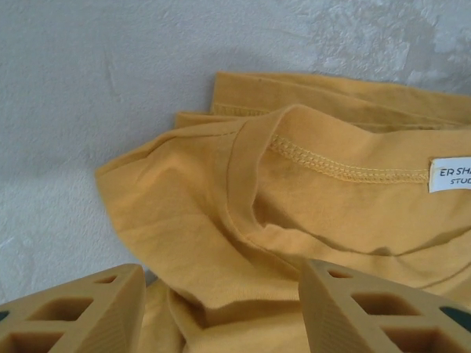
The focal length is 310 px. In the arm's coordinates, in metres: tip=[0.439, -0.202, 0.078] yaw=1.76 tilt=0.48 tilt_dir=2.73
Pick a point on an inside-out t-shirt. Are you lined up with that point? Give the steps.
Inside-out t-shirt: at (204, 211)
Going straight down, the gripper lands at: (196, 241)
Gap right in the image ≈ 0.004 m
Gap up in the image ≈ 0.011 m
Image right, in the arm's axes = (cos(yaw), sin(yaw)) = (cos(1.76), sin(1.76)) = (-0.188, 0.982)
Image up, in the arm's axes = (-sin(yaw), cos(yaw)) = (-0.982, -0.188)
Move = gap right × image right + gap up × image up = 0.004 × (-0.188, 0.982) + 0.011 × (-0.982, -0.188) = (-0.012, 0.002) m
New position = tip + move = (0.439, -0.202) + (-0.012, 0.002) = (0.427, -0.200) m
Length of the move = √((-0.012)² + 0.002²) = 0.012 m
Lined up (within 0.02 m)? 0.012 < 0.02, so yes
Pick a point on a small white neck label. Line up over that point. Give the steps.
Small white neck label: at (450, 173)
Going straight down, the gripper lands at: (196, 241)
Gap right in the image ≈ 0.124 m
Gap up in the image ≈ 0.027 m
Image right, in the arm's axes = (cos(yaw), sin(yaw)) = (cos(1.76), sin(1.76)) = (-0.188, 0.982)
Image up, in the arm's axes = (-sin(yaw), cos(yaw)) = (-0.982, -0.188)
Move = gap right × image right + gap up × image up = 0.124 × (-0.188, 0.982) + 0.027 × (-0.982, -0.188) = (-0.050, 0.117) m
New position = tip + move = (0.439, -0.202) + (-0.050, 0.117) = (0.389, -0.085) m
Length of the move = √((-0.050)² + 0.117²) = 0.127 m
Already lined up (within 0.02 m)? 0.127 ≥ 0.02, so no
